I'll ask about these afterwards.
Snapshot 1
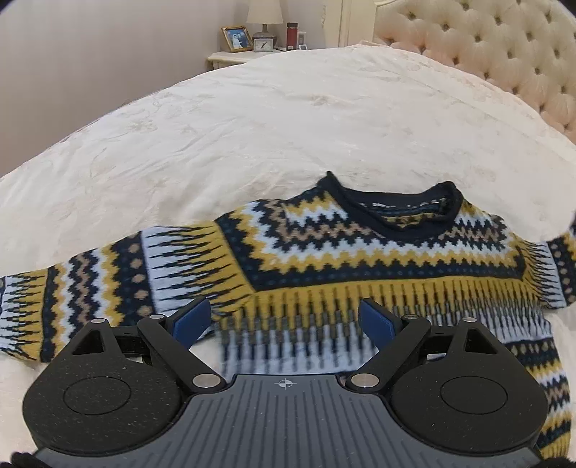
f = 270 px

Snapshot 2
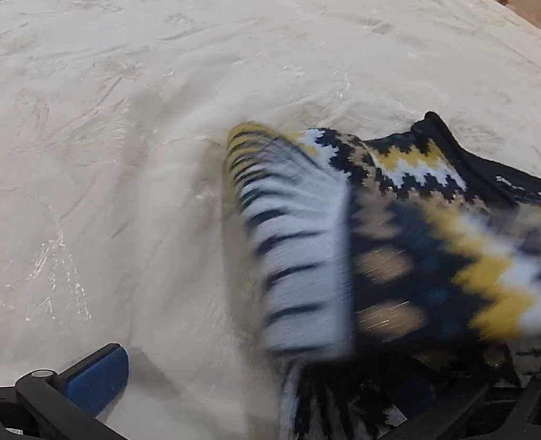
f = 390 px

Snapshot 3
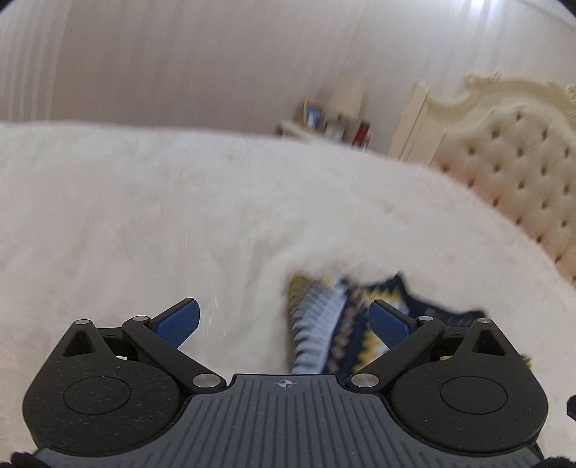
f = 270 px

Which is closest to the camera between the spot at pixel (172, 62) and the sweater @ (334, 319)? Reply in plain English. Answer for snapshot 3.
Of the spot at pixel (172, 62) and the sweater @ (334, 319), the one in front from the camera's view is the sweater @ (334, 319).
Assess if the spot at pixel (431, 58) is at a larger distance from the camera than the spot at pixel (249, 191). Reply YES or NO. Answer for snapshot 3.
YES
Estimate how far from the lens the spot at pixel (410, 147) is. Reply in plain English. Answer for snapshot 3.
The spot at pixel (410, 147) sits 119.0 cm from the camera.
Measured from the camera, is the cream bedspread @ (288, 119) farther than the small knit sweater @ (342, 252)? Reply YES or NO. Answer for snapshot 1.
YES
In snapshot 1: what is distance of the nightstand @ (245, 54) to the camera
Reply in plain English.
The camera's distance to the nightstand @ (245, 54) comes out to 106.3 cm.
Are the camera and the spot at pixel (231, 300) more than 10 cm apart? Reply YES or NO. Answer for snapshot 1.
YES
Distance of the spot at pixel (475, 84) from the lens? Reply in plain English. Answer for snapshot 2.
The scene depth at the spot at pixel (475, 84) is 39.9 cm.
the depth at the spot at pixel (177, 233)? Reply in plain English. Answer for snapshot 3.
In camera coordinates, the spot at pixel (177, 233) has a depth of 27.4 cm.
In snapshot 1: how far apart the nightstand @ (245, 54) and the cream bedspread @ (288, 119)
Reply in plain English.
In the real scene, the nightstand @ (245, 54) and the cream bedspread @ (288, 119) are separated by 96.1 cm, point to point.
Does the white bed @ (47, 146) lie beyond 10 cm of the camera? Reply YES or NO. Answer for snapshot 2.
YES
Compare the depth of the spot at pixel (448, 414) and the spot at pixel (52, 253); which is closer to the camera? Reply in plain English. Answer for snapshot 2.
Of the spot at pixel (448, 414) and the spot at pixel (52, 253), the shallower in depth is the spot at pixel (448, 414).
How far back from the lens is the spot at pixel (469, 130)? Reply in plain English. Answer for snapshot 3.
Along the camera's viewing axis, the spot at pixel (469, 130) is 94.9 cm out.
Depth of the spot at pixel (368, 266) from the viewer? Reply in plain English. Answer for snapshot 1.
The camera is separated from the spot at pixel (368, 266) by 25.5 cm.
